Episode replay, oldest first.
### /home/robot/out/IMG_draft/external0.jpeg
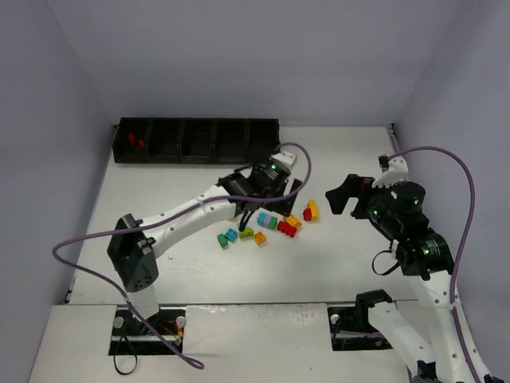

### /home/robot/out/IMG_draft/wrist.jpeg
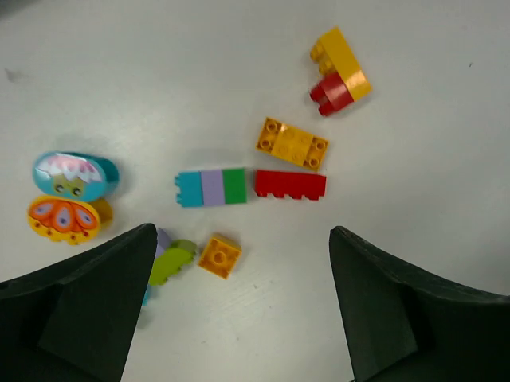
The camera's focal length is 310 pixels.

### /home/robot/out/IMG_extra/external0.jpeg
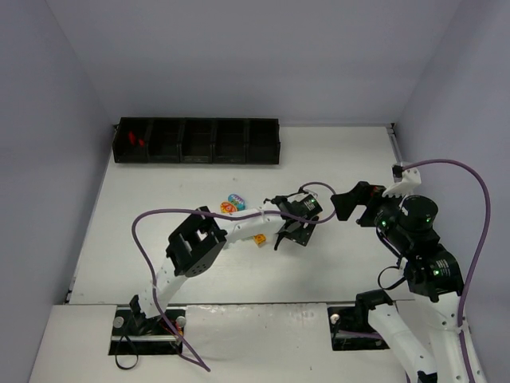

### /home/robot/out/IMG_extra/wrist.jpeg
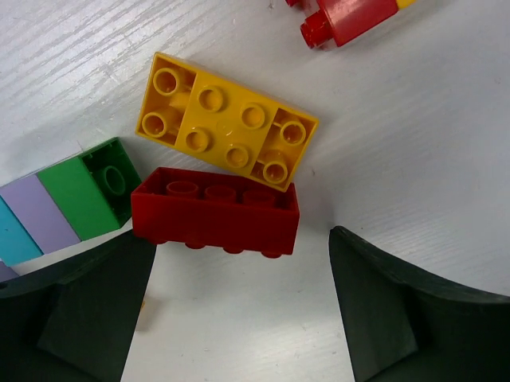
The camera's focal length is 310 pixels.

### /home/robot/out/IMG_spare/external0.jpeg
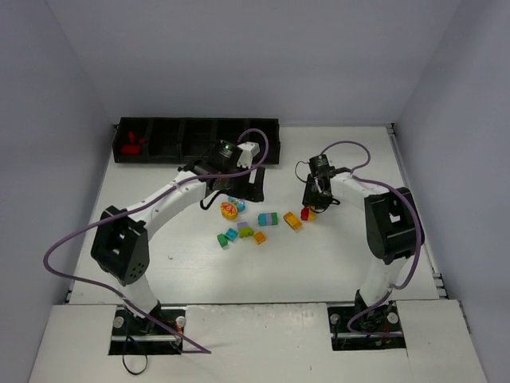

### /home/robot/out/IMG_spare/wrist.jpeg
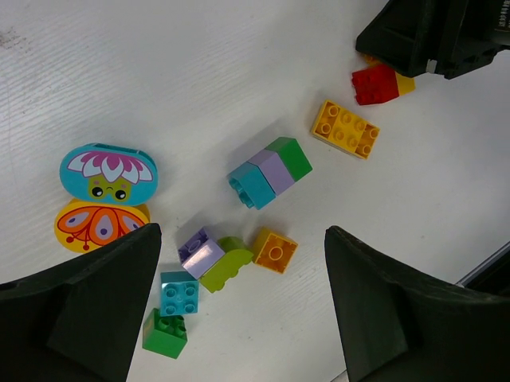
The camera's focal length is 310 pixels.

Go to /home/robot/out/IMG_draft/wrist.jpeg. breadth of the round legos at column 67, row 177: 4 cm.
